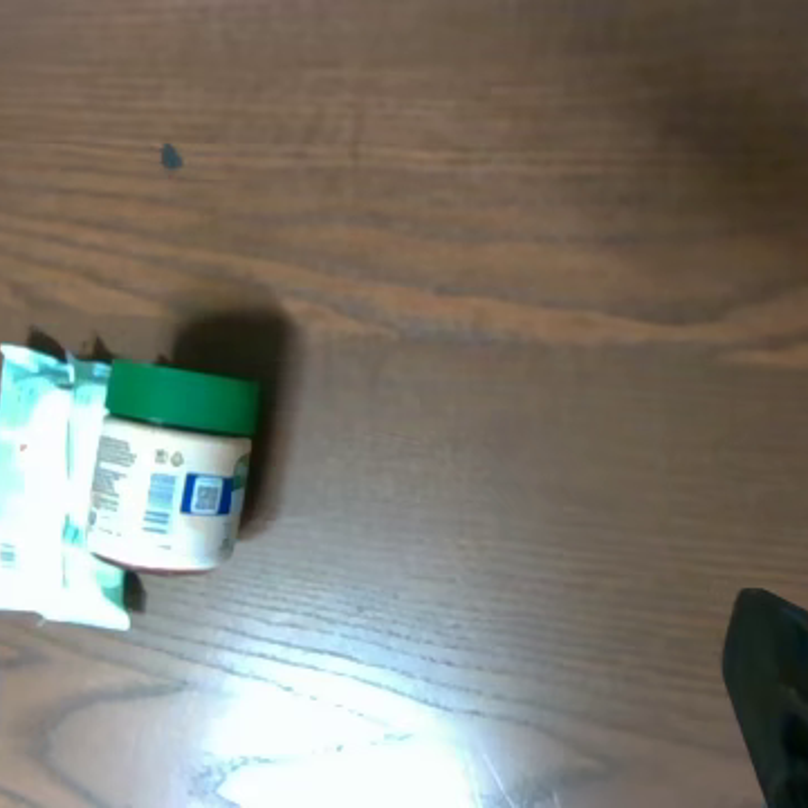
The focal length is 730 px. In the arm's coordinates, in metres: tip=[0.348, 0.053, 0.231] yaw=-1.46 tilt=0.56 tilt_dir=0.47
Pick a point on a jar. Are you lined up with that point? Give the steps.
Jar: pixel (176, 441)
Going straight down, the gripper lands at: (460, 525)
Offset right in the picture: about -0.109 m
Offset up in the picture: about 0.036 m
Picture right, in the arm's axes = (cos(yaw), sin(yaw)) = (cos(-1.46), sin(-1.46)) = (0.111, -0.994)
Picture up, in the arm's axes = (-sin(yaw), cos(yaw)) = (0.994, 0.111)
Move = offset right * picture right + offset up * picture up = -0.109 * (0.111, -0.994) + 0.036 * (0.994, 0.111) = (0.024, 0.112) m
Goal = tip + move = (0.348, 0.053) + (0.024, 0.112) = (0.372, 0.165) m
Length of the move = sqrt(0.024^2 + 0.112^2) = 0.115 m
Lined up (within 0.02 m)? 0.115 >= 0.02, so no
